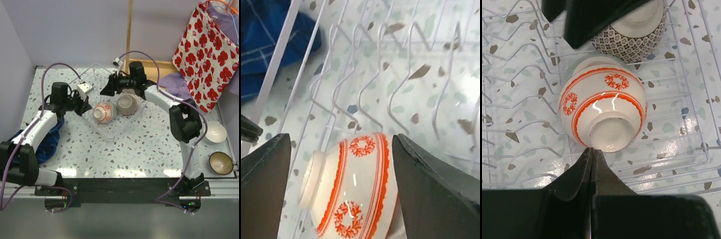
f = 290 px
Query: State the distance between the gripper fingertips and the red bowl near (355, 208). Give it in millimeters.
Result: 74 mm
